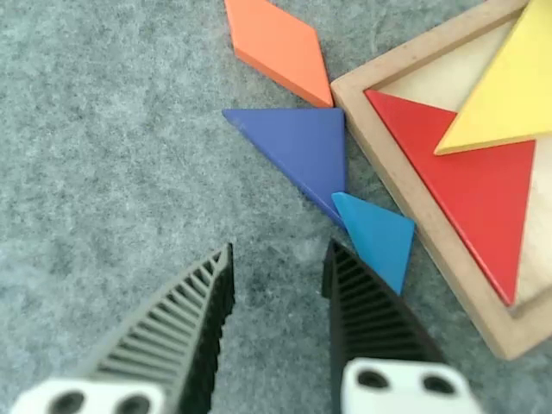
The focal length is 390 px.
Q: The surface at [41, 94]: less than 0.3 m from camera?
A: Yes
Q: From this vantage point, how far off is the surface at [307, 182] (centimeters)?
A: Approx. 14 cm
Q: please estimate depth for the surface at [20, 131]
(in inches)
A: Approx. 6 in
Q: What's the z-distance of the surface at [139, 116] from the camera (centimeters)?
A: Approx. 16 cm
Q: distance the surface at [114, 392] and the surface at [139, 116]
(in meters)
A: Approx. 0.12 m
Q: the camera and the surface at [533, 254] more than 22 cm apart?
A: No
